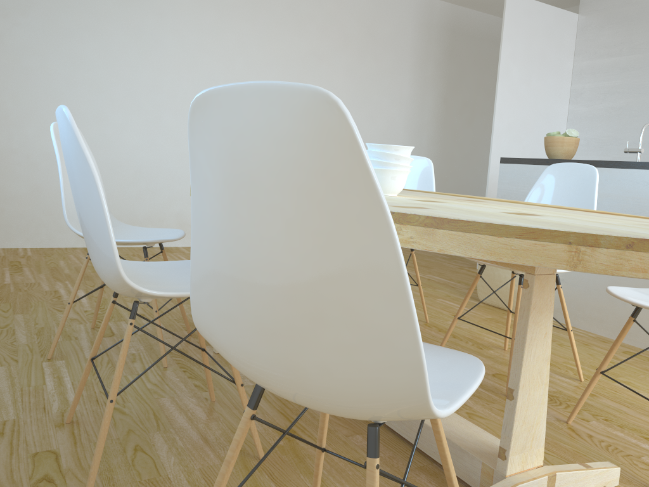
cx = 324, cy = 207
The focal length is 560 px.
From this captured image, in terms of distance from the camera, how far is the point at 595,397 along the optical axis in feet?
7.06

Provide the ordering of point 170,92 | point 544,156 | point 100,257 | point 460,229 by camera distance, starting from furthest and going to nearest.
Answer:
point 544,156, point 170,92, point 100,257, point 460,229

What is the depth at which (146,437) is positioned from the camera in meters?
1.59

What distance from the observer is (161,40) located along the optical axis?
4695mm

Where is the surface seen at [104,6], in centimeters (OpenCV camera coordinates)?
(-174, -160, 445)

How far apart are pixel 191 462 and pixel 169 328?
46.7 inches

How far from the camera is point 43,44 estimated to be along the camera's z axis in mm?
4264

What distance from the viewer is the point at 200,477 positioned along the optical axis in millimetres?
1413

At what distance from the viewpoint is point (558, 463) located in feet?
5.31

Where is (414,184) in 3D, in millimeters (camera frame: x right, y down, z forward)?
(496, -129, 3104)

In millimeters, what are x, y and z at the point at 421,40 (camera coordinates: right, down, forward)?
(1051, -1812, 6058)

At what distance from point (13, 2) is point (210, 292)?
4.23m

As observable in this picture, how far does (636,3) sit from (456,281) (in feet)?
9.41

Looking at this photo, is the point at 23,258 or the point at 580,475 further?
the point at 23,258

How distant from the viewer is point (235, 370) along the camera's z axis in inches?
59.1

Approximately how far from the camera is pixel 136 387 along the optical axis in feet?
6.32

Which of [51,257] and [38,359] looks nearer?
[38,359]

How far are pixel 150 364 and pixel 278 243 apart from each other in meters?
1.64

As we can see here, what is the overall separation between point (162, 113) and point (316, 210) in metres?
4.37

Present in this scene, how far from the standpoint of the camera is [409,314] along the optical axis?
68 centimetres

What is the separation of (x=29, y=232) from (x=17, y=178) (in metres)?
0.42

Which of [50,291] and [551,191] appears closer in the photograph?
[551,191]

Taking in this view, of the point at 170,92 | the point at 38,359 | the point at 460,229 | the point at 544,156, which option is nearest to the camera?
the point at 460,229
